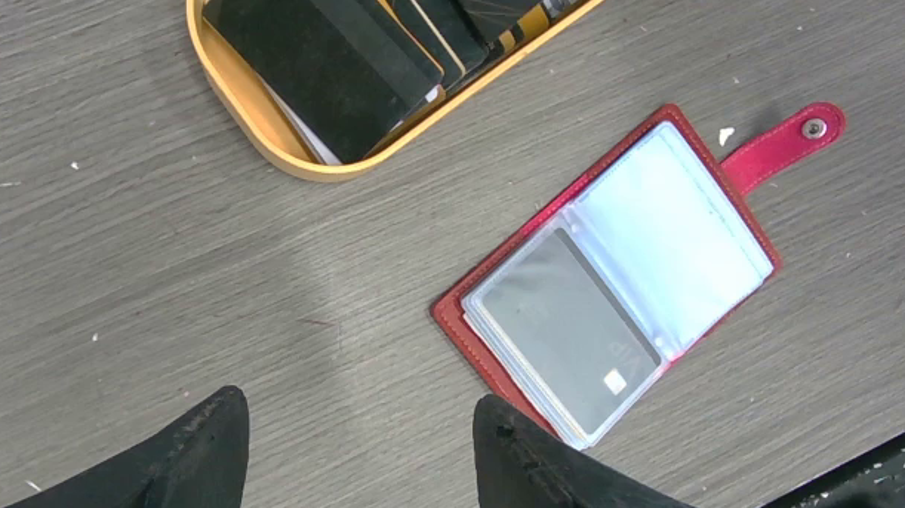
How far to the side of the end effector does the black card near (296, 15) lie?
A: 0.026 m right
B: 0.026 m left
B
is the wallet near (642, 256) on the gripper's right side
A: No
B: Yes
B
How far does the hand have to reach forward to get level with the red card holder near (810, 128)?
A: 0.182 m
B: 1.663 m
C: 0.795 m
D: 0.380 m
A
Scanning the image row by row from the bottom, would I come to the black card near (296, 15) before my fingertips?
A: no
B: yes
A
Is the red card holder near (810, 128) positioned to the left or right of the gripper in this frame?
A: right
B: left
A
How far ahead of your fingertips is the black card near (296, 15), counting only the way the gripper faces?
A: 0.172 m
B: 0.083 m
A
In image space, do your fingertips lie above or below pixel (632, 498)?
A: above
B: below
A
